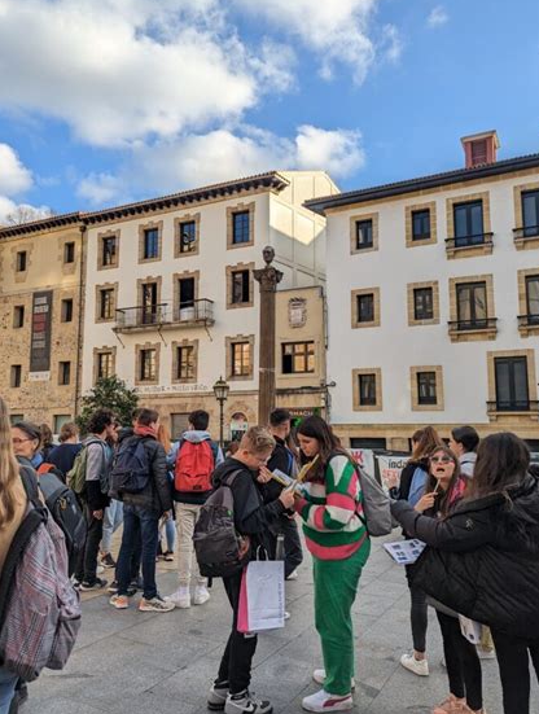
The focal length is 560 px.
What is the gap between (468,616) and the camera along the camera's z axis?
2643mm

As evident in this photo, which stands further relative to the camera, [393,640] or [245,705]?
[393,640]

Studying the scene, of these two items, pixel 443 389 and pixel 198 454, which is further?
pixel 443 389

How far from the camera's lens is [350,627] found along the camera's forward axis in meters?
3.54

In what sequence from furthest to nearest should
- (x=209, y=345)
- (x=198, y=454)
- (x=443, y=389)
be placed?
(x=209, y=345)
(x=443, y=389)
(x=198, y=454)

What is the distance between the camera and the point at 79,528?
2996 millimetres

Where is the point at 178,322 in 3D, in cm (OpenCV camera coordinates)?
(-465, -179, 2823)

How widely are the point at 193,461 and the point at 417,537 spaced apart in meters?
3.39

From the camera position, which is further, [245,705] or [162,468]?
[162,468]

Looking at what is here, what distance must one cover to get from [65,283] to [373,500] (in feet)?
105

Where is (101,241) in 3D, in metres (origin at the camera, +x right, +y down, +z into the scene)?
(-9.64, -6.63, 31.83)

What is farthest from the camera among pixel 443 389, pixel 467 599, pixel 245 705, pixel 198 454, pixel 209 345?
pixel 209 345

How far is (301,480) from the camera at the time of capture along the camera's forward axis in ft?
12.2

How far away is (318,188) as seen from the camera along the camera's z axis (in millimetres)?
30641

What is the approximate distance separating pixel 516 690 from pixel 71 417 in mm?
30763

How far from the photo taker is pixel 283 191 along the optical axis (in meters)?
28.3

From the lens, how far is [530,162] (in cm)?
2204

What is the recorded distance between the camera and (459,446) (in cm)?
516

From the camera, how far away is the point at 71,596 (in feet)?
6.99

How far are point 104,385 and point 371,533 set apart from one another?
25.8 metres

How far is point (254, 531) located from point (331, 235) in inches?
928

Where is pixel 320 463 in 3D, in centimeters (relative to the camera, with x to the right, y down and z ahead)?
(33, 69, 360)

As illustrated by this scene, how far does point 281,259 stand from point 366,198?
5169 mm
